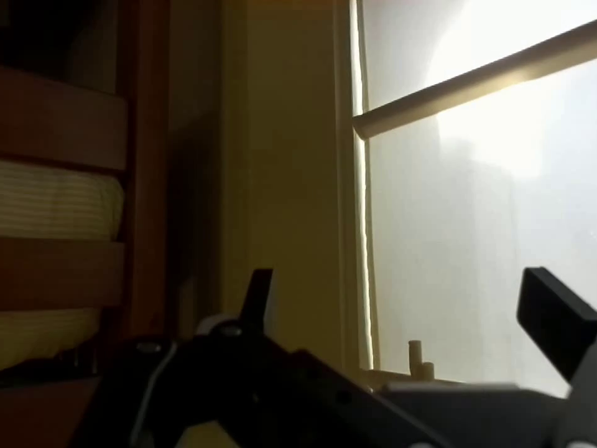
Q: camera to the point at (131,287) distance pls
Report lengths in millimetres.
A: Roughly 539 mm.
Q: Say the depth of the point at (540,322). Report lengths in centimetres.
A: I'd say 14.4 cm.
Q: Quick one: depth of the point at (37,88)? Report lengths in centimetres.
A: 51.4 cm from the camera.
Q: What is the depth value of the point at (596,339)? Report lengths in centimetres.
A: Somewhere near 11.1 cm.
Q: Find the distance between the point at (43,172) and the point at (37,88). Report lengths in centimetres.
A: Straight line: 9.3 cm.
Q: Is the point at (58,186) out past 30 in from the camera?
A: No
